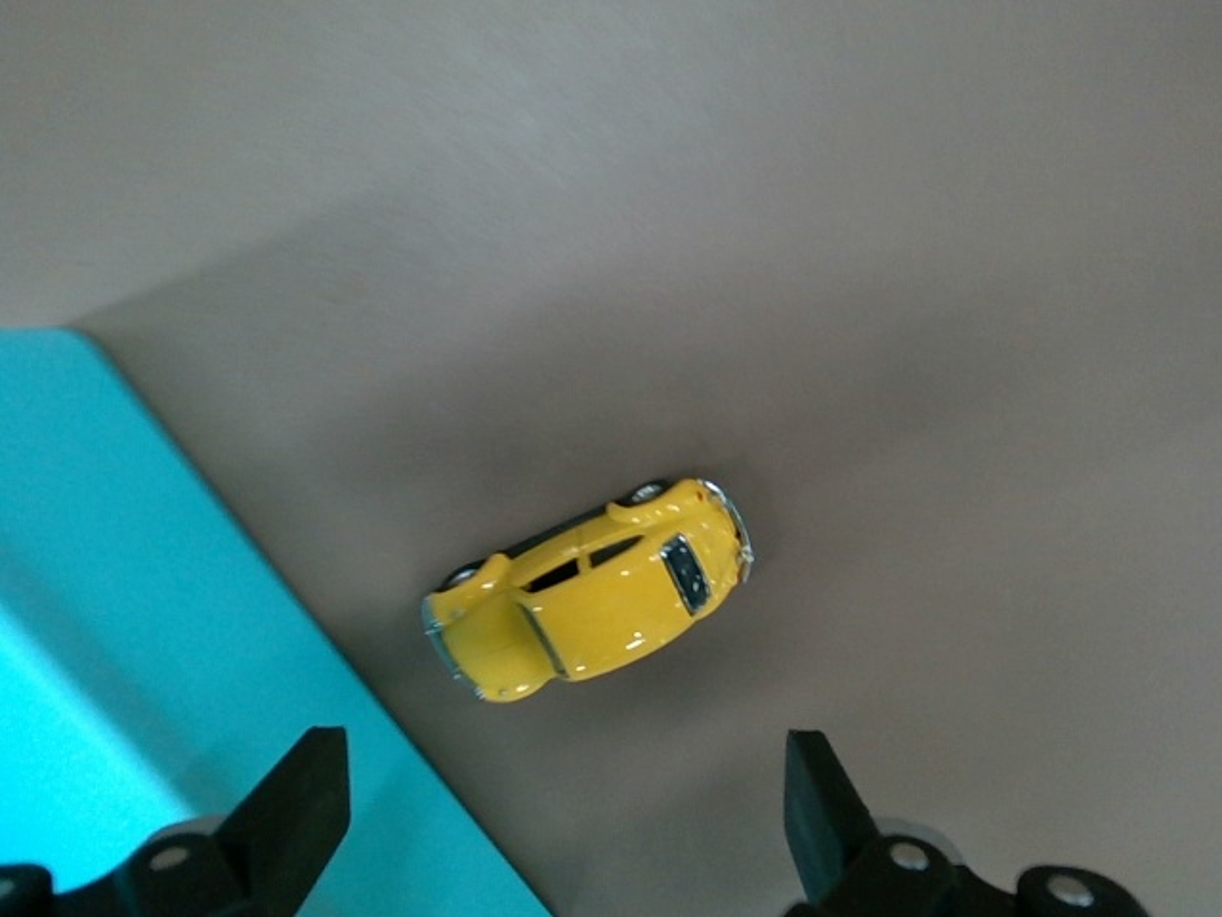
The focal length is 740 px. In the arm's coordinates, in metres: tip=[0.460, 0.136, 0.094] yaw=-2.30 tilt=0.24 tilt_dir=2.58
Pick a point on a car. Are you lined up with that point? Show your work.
Car: at (589, 598)
Where the gripper would land: (573, 603)
Offset right in the image ≈ 0.004 m
Offset up in the image ≈ 0.001 m
Image right, in the arm's axes = (cos(yaw), sin(yaw)) = (cos(-2.30), sin(-2.30)) = (-0.666, -0.746)
Image up, in the arm's axes = (-sin(yaw), cos(yaw)) = (0.746, -0.666)
Move = offset right · image right + offset up · image up = 0.004 · (-0.666, -0.746) + 0.001 · (0.746, -0.666) = (-0.002, -0.004) m
Target = tip + move = (0.460, 0.136) + (-0.002, -0.004) = (0.458, 0.132) m
Distance to move = √((-0.002)² + (-0.004)²) = 0.004 m
Lined up (within 0.02 m)? 0.004 < 0.02, so yes
